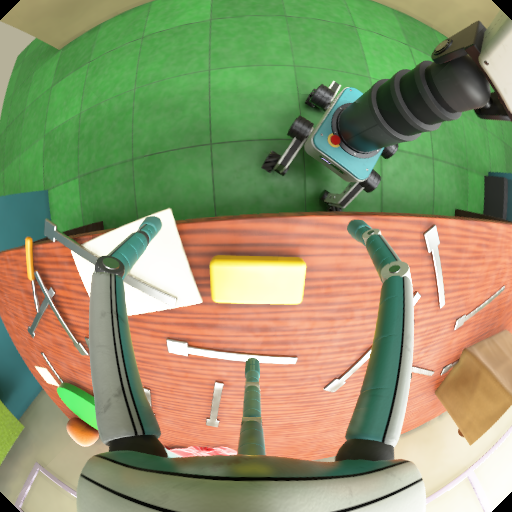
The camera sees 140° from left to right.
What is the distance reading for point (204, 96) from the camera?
0.83 m

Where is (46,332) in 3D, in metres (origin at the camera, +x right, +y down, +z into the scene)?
(-0.568, 0.207, 0.336)

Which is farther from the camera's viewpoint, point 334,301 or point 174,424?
point 174,424

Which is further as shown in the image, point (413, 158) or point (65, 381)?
point (413, 158)

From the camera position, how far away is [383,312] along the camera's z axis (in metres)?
0.06

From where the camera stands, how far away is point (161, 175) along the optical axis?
0.95m

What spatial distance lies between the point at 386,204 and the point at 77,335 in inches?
54.96

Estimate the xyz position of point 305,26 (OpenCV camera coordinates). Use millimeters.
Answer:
(291, -1348, 668)

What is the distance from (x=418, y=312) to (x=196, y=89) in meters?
1.26

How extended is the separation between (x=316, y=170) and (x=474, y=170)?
1.42 meters

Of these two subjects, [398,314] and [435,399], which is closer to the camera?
[398,314]

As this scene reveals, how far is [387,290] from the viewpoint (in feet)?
0.23

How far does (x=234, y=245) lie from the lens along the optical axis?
0.27 m

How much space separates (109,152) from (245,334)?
123.9cm

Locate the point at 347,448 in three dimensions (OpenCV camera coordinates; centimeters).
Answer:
(2.1, 4.5, 3.1)

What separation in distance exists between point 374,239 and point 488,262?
52.2 centimetres

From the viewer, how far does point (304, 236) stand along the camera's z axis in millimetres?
267

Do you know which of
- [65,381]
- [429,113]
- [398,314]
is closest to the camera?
[398,314]

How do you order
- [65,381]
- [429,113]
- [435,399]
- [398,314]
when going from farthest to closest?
1. [435,399]
2. [65,381]
3. [429,113]
4. [398,314]

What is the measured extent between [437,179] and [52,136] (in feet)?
8.75

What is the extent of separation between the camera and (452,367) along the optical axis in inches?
15.14

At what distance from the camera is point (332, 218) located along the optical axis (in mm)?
260

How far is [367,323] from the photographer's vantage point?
0.31 meters
